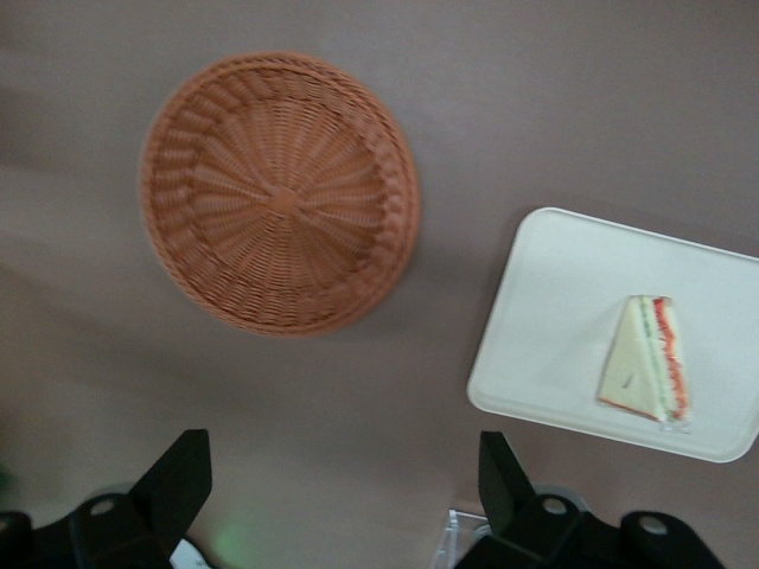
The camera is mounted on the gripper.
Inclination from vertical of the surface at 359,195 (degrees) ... 89°
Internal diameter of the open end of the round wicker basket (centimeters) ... 27.3 centimeters
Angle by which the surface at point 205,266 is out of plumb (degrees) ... 38°
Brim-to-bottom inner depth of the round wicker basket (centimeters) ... 4.4 centimeters
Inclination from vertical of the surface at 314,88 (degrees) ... 24°
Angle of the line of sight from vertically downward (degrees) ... 16°
